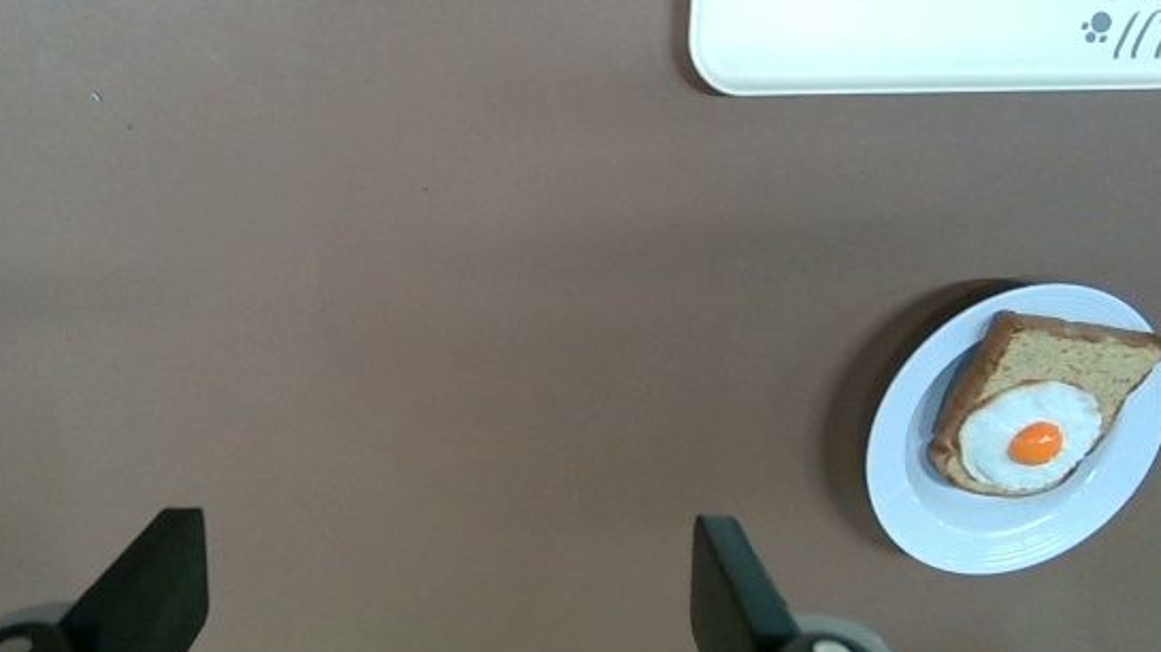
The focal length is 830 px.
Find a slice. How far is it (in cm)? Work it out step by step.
Position in the image: (1100, 361)
Edges: (976, 491), (1087, 325)
Span in pixels = sqrt((1087 - 976)**2 + (491 - 325)**2) = 200 px
True span ~ 13.6 cm
Distance = focal length * true span / span in pixels = 830 * 13.6 / 200 = 56.4 cm
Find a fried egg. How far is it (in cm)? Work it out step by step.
Position in the image: (1029, 435)
Edges: (959, 436), (1098, 436)
Span in pixels = 1098 - 959 = 139 px
True span ~ 9.4 cm
Distance = focal length * true span / span in pixels = 830 * 9.4 / 139 = 56.1 cm
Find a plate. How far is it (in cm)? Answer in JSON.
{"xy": [957, 531], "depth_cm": 58.2}
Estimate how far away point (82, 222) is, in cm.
47.5
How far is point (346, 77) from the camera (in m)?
0.471
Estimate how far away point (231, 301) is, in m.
0.499
